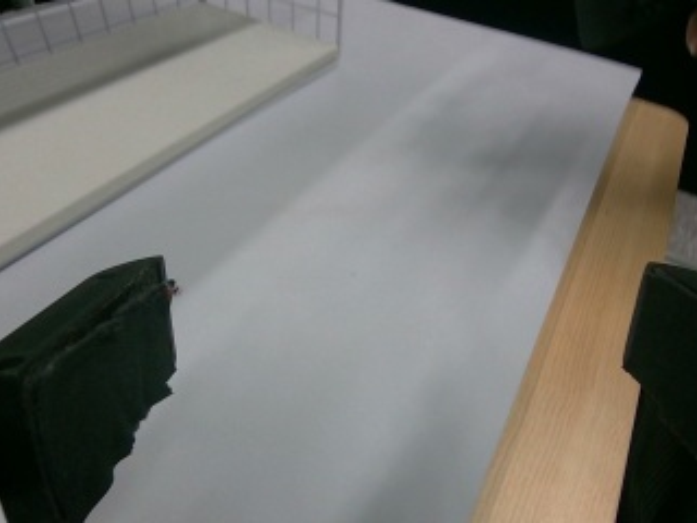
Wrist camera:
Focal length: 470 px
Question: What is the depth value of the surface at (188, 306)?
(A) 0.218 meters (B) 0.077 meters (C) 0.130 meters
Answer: (A)

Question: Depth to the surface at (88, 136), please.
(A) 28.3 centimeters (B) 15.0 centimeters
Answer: (A)

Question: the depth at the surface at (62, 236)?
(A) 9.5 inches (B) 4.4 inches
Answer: (A)

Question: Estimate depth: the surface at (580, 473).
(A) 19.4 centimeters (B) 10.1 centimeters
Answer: (A)

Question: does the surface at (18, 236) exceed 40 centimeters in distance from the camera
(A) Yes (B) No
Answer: (B)

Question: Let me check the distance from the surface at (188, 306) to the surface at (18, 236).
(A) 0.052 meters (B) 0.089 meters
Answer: (B)

